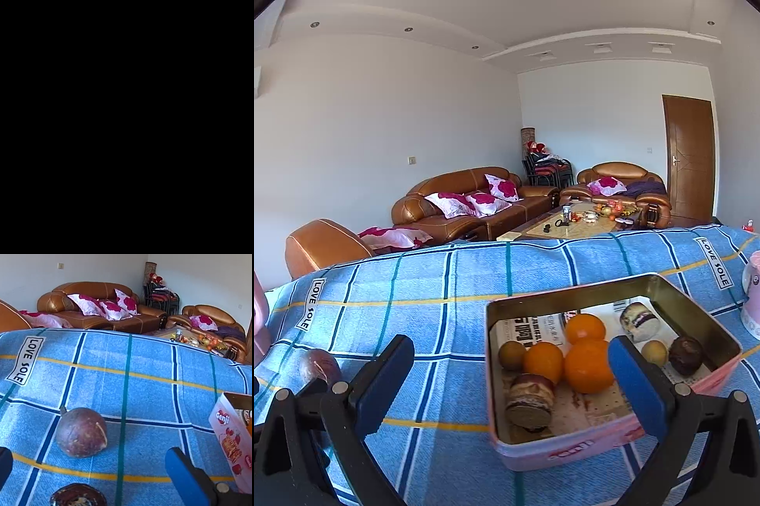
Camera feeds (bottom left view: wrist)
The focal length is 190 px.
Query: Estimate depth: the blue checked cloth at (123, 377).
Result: 267 millimetres
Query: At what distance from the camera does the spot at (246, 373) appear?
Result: 320 millimetres
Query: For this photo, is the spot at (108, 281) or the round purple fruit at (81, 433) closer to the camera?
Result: the round purple fruit at (81, 433)
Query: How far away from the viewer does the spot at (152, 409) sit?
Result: 245 millimetres
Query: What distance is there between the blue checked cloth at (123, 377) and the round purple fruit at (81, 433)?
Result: 136 millimetres
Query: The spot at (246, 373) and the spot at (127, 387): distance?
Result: 256 millimetres
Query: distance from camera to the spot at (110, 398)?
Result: 242 millimetres
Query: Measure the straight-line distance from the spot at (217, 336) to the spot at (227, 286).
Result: 1463 millimetres
